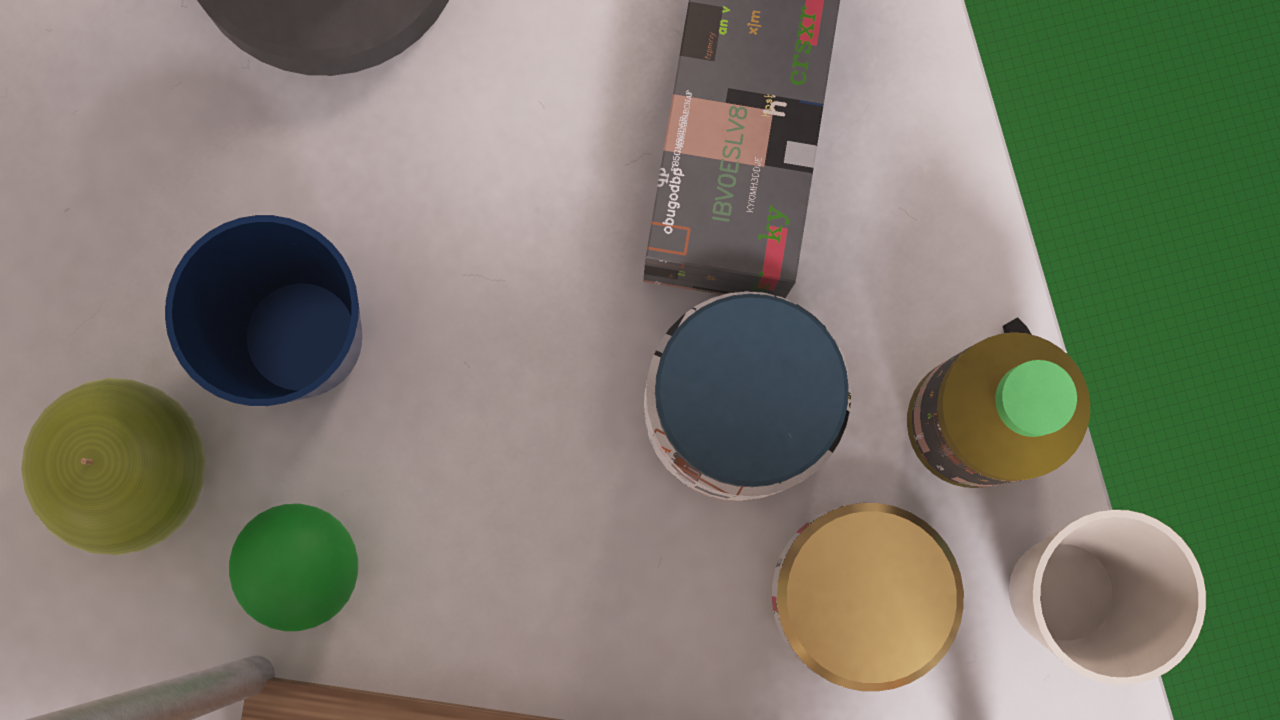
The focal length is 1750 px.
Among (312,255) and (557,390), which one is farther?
(557,390)

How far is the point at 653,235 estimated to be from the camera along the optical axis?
0.771m

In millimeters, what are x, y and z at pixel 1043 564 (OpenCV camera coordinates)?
(169, 86, 734)

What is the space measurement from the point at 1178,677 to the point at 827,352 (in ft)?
2.681

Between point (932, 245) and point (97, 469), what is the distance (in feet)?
1.307

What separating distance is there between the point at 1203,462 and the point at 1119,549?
0.697m

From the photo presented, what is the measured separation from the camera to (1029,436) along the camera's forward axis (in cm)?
71.3

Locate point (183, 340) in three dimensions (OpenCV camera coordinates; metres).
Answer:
(-0.194, -0.008, 0.746)

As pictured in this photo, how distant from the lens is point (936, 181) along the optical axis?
848mm

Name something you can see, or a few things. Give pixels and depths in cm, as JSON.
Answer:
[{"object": "cup", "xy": [1111, 596], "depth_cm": 82.3}, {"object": "can", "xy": [868, 596], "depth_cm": 79.0}]

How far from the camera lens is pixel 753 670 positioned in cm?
82.1

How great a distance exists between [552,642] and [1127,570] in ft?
0.876

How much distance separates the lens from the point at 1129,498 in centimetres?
144.1

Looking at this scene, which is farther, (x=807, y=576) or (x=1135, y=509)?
(x=1135, y=509)

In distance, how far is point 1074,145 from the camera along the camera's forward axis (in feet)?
4.832

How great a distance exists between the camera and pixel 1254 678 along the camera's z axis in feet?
4.679

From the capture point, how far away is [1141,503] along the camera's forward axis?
1.441 metres

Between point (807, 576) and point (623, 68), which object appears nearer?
point (807, 576)
